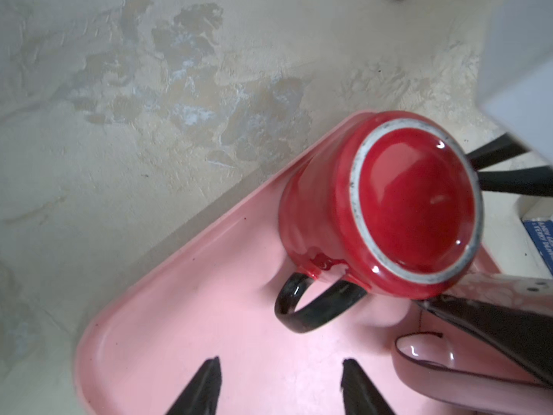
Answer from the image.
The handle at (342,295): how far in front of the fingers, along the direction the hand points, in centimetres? 2.5 centimetres
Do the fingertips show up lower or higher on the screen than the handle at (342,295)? Lower
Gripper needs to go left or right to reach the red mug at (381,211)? Right
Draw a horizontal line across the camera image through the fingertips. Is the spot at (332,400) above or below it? Below
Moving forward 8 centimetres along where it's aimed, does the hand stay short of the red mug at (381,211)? No
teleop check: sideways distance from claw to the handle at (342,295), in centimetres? Right by 2.9 centimetres
